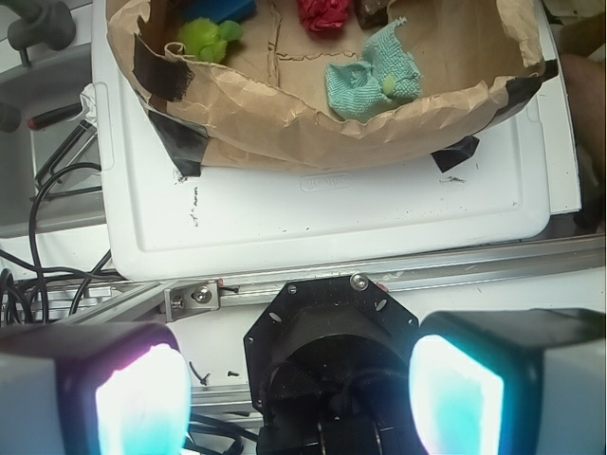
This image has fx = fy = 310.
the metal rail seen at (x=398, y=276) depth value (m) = 0.271
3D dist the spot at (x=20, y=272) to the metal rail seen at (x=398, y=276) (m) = 0.379
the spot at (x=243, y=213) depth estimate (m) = 0.282
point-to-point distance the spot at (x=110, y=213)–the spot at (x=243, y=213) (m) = 0.126
